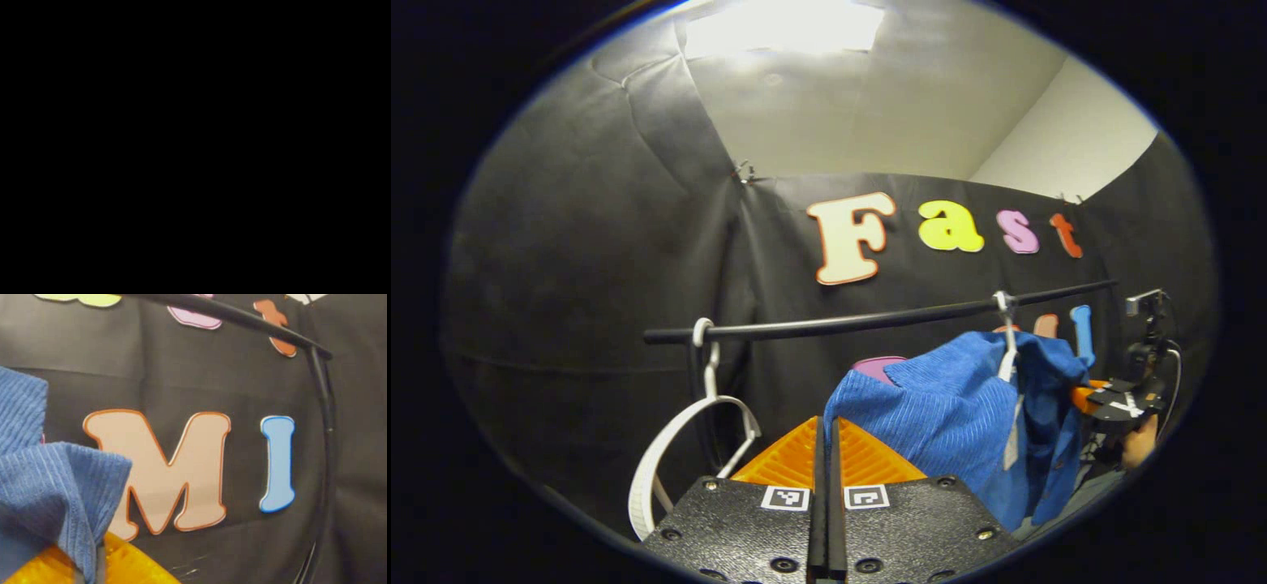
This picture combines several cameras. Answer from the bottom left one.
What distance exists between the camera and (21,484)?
0.355ft

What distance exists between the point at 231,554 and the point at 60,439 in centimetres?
51.5

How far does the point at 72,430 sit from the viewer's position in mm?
455

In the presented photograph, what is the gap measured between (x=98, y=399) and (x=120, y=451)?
12.2cm

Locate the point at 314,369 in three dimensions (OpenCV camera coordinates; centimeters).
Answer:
(16.6, -9.3, 32.0)

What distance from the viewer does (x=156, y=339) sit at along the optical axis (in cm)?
61.5

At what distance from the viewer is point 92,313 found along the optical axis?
0.544 metres

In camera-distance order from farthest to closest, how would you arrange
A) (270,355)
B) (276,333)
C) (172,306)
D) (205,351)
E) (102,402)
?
(270,355)
(205,351)
(102,402)
(276,333)
(172,306)

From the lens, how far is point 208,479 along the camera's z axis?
60.5 centimetres

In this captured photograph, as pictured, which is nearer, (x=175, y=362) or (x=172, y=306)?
(x=172, y=306)

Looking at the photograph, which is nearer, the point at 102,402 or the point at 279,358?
the point at 102,402

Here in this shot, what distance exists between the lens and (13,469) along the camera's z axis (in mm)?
109

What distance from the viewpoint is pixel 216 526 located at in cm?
61.4

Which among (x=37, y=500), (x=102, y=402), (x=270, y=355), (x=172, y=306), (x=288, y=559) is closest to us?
(x=37, y=500)

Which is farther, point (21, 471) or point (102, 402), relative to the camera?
point (102, 402)

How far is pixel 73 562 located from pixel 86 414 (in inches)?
16.65

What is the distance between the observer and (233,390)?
2.314ft

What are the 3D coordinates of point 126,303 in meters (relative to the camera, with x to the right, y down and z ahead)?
(-0.145, -0.399, 0.607)

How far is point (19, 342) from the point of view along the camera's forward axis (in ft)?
1.408

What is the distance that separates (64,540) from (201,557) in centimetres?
55.1

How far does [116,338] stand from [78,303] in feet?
0.488

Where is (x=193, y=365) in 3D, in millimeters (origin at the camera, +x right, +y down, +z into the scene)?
(7, -201, 651)

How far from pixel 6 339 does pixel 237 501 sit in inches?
26.39
